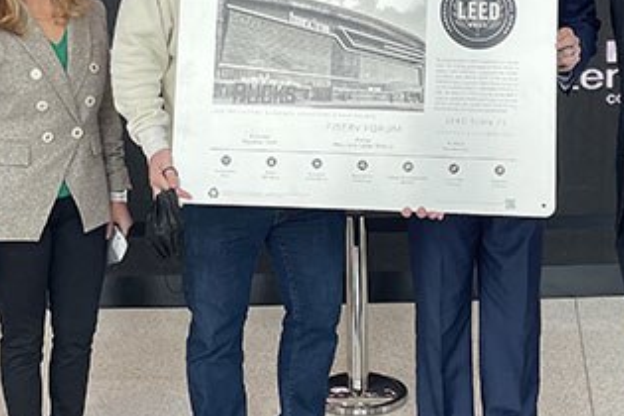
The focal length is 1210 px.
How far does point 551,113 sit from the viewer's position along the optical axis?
2.55 meters

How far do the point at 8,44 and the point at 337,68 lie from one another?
27.2 inches

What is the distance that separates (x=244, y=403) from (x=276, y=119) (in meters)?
0.70

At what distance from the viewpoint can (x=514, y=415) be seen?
286 centimetres

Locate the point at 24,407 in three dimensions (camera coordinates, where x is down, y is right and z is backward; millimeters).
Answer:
(451, -651, -2789)

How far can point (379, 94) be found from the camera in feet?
8.51

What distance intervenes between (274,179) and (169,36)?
386mm

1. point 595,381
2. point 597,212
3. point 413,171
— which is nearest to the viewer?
point 413,171

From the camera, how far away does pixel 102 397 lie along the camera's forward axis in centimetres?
362

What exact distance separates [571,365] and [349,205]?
145 cm

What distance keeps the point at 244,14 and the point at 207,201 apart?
1.33ft

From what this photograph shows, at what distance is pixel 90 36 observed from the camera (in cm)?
263

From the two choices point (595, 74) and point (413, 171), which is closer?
point (413, 171)

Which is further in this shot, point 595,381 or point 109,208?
point 595,381

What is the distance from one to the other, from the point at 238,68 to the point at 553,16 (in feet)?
2.23

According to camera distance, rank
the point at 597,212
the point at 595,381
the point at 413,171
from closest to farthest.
the point at 413,171 < the point at 595,381 < the point at 597,212

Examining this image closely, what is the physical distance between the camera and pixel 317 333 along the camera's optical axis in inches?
111

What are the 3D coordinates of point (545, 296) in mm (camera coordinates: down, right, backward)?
(322, 853, -4404)

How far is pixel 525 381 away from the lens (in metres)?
2.85

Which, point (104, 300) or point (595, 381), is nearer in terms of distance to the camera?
point (595, 381)

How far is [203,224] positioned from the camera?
267 centimetres

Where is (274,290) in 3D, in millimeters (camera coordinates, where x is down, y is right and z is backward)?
(299, -137, -4436)

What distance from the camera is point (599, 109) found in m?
4.18
